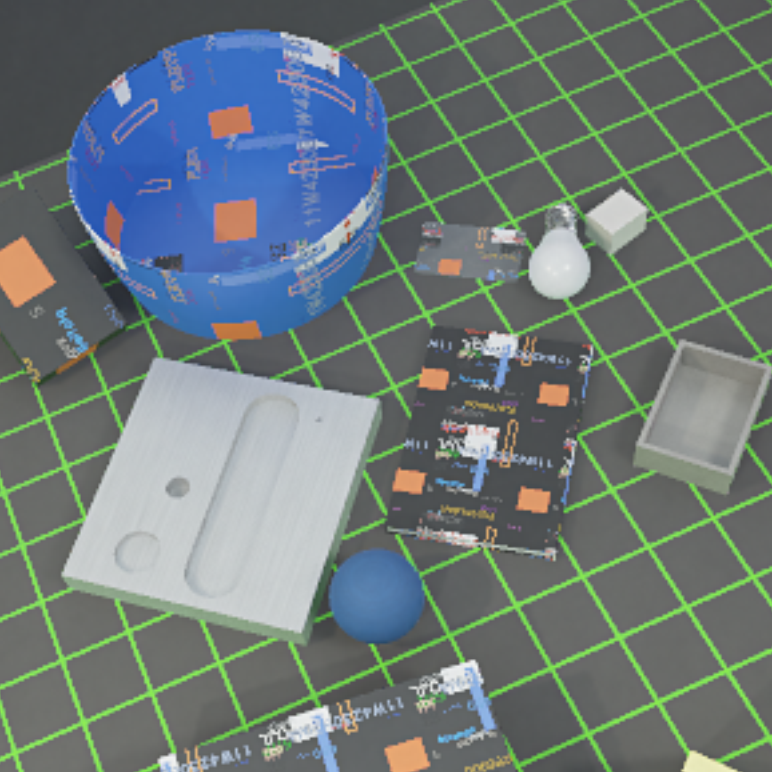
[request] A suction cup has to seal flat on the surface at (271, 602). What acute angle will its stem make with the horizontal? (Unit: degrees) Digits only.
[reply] 90
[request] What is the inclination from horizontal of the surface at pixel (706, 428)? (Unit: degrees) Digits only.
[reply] 0
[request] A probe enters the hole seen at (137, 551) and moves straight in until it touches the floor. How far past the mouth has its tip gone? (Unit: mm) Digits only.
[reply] 7
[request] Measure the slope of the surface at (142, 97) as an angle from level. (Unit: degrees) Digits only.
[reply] 83
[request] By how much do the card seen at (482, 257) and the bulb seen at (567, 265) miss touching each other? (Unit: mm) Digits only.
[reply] 17
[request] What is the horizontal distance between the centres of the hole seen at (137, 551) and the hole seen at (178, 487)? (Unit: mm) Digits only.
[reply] 60
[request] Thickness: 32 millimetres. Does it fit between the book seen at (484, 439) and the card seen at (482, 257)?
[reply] Yes.
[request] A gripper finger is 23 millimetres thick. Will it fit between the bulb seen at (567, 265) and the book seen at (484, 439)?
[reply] Yes.
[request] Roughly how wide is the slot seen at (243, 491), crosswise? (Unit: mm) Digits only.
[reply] 45
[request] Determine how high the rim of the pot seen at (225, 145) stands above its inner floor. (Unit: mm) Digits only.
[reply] 101
